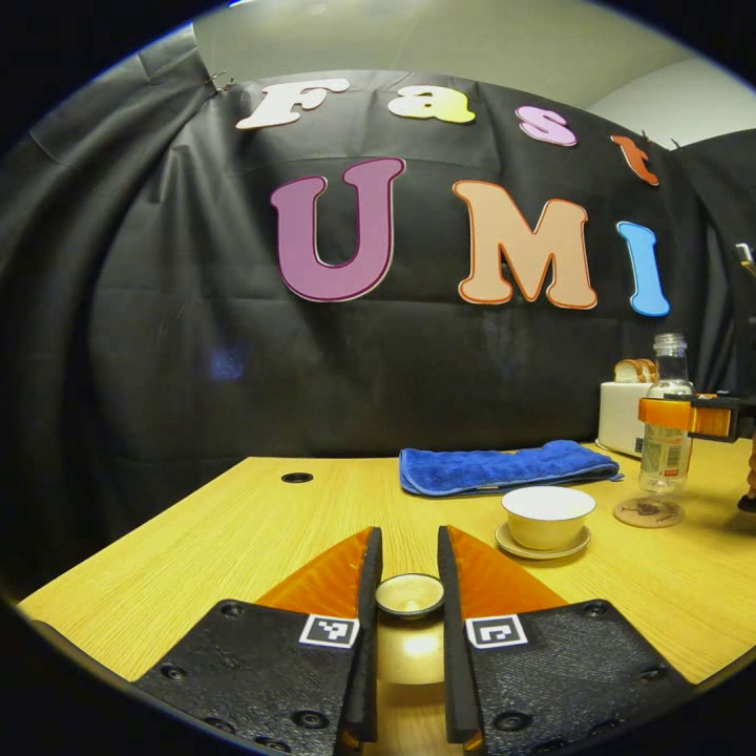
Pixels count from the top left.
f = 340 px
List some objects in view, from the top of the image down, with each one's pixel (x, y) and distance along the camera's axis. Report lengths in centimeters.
- colorful wall letter: [498, 228]; 57.7 cm
- colorful wall letter: [302, 270]; 56.9 cm
- colorful wall letter: [648, 298]; 67.0 cm
- white toaster: [621, 431]; 58.5 cm
- blue towel: [562, 462]; 45.1 cm
- round coaster: [644, 512]; 30.5 cm
- white bowl: [545, 518]; 23.9 cm

